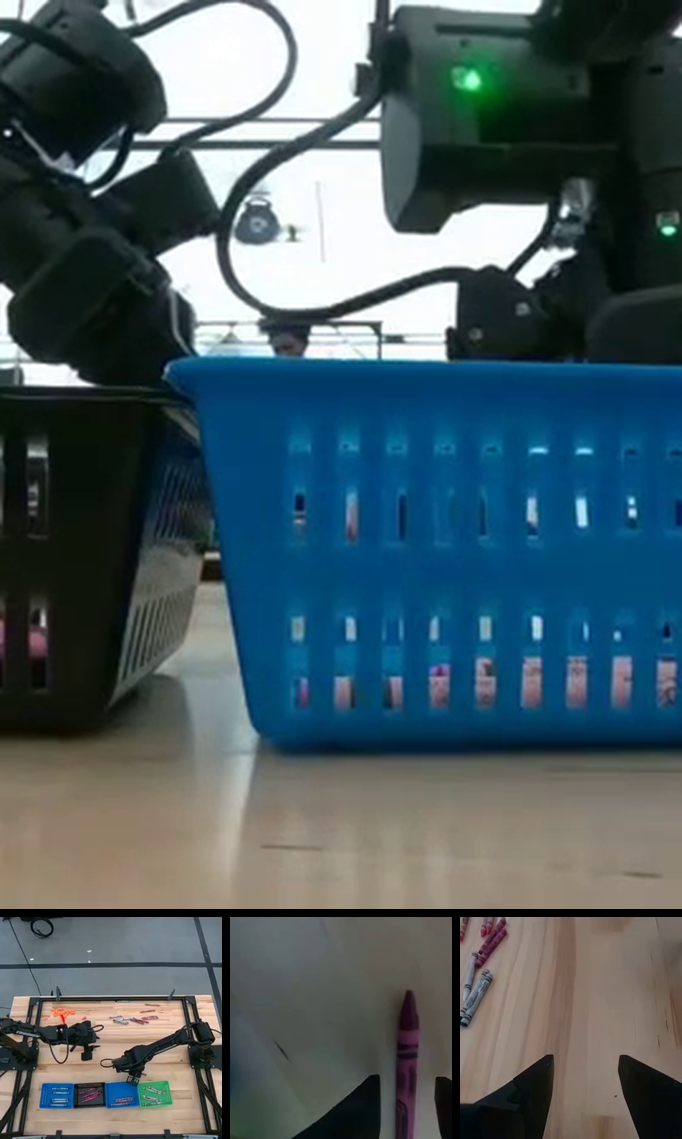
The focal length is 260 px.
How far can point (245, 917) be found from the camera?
96mm

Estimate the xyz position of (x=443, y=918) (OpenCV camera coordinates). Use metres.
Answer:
(0.034, -0.036, 0.084)

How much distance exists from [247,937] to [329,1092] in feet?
0.219

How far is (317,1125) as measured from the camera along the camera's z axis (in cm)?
6.5

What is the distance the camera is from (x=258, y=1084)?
0.120 meters

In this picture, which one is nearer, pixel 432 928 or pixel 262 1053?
pixel 432 928

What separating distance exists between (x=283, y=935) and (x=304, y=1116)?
7.7 cm

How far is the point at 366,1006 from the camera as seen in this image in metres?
0.099

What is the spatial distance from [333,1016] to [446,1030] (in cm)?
4.4

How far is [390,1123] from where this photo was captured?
0.385 feet

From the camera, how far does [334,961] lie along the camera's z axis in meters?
0.095

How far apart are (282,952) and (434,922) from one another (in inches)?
2.07

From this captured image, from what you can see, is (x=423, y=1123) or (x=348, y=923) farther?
(x=423, y=1123)

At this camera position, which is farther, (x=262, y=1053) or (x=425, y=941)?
(x=262, y=1053)

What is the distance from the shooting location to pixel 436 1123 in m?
0.113

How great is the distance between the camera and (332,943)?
0.307 feet

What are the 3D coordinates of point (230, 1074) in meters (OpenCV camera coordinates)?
(-0.046, 0.020, 0.120)

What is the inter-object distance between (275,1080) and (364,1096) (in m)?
0.051

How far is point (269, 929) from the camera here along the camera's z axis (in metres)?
0.096

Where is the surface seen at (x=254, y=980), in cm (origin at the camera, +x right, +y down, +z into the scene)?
(-3.1, -1.7, 10.3)

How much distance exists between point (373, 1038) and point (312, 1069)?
2.9cm
